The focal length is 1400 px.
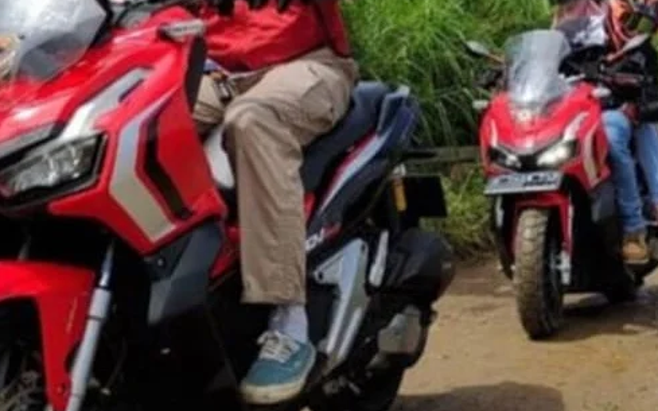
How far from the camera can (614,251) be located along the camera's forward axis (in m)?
6.56

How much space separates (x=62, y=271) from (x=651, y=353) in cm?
328

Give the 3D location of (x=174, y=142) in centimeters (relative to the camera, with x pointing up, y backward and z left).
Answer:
(15, -332, 36)

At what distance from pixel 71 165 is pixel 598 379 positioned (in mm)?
2911

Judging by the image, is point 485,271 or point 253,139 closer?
point 253,139

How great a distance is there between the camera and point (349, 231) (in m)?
4.17

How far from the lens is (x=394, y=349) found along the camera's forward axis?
4386 millimetres

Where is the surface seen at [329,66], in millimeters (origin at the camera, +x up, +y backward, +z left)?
(399, -4032, 0)

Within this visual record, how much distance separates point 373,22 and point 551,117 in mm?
2654

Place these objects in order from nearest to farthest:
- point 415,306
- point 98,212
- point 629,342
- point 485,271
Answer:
point 98,212 → point 415,306 → point 629,342 → point 485,271

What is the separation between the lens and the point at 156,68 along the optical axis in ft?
10.9

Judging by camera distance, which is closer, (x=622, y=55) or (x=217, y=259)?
(x=217, y=259)

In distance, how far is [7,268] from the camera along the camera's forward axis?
314 cm

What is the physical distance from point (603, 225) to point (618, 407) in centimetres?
164

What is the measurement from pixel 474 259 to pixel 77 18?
18.0 ft

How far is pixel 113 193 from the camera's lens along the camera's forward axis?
311 cm

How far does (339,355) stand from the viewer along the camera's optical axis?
399cm

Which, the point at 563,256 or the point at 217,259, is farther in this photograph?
the point at 563,256

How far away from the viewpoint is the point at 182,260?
333cm

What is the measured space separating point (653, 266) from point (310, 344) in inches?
145

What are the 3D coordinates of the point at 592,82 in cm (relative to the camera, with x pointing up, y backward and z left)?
(61, -689, -131)

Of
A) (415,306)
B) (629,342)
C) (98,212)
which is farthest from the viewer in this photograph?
(629,342)

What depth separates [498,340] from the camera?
622 cm
